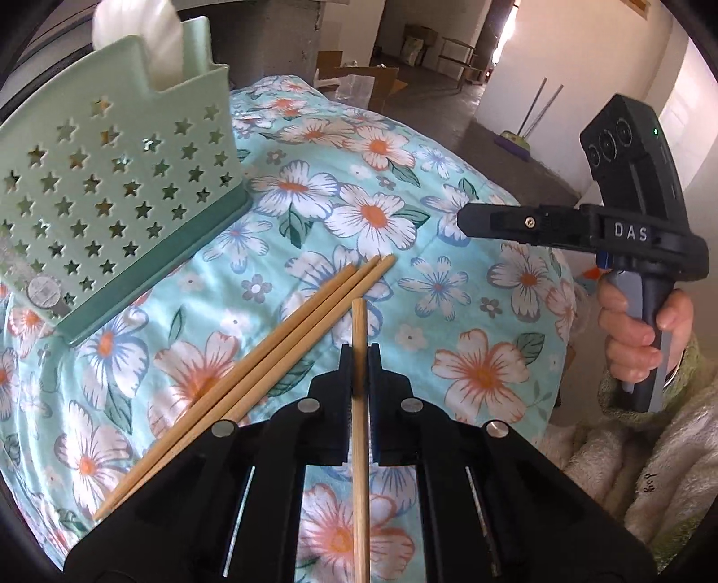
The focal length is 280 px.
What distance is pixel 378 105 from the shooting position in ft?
3.086

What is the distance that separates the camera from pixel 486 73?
306.2 centimetres

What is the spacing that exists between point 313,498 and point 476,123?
104.94 inches

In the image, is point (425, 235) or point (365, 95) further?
point (365, 95)

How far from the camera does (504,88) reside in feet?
5.218

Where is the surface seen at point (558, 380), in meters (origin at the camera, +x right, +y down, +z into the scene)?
(0.149, 0.072, 0.160)

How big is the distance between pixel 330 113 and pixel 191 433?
34.1cm

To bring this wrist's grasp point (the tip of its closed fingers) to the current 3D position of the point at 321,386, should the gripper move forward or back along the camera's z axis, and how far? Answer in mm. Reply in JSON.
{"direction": "back", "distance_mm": 40}

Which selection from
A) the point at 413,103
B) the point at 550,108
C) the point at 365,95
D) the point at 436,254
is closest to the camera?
the point at 436,254

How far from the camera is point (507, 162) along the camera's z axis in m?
1.610

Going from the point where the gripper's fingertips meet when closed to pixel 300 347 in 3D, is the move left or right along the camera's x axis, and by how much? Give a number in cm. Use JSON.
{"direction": "left", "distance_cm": 3.2}

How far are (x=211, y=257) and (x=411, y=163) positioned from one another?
19.6 cm

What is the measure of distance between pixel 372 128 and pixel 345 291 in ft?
0.619

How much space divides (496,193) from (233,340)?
10.64 inches

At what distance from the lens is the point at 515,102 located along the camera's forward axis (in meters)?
1.614

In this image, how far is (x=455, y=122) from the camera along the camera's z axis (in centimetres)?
186.3

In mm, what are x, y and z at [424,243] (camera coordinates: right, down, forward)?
(47, -31, 200)

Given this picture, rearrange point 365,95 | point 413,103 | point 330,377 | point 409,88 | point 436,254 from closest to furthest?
point 330,377
point 436,254
point 365,95
point 413,103
point 409,88

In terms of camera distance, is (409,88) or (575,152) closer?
(575,152)

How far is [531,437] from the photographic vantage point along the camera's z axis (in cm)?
13.6

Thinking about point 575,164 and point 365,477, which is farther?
point 575,164

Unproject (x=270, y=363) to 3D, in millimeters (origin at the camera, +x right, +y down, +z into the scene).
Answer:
(-47, 41, 133)

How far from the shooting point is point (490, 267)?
0.201 meters

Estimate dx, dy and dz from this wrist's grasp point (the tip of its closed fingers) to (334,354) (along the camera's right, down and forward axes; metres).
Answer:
(-0.014, 0.004, 0.018)

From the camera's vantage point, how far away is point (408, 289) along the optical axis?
0.180m

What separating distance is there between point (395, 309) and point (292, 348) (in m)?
0.068

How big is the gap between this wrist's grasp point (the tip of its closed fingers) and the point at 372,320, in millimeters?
37
